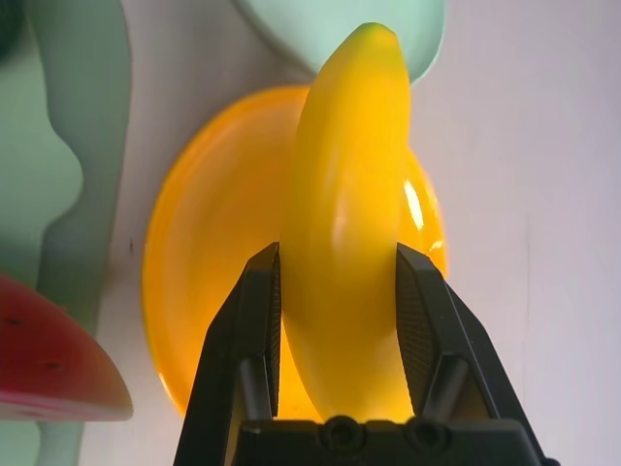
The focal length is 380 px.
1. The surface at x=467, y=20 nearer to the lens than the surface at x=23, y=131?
No.
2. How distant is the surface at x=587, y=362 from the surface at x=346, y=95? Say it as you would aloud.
Four hundred fifty-seven millimetres.
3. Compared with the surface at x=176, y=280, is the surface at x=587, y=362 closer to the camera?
No.
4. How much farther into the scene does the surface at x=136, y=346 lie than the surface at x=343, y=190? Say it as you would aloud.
Sixty-two millimetres.
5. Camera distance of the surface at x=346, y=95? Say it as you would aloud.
One hundred six millimetres.
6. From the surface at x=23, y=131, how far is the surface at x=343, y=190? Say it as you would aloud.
One hundred thirty-one millimetres.
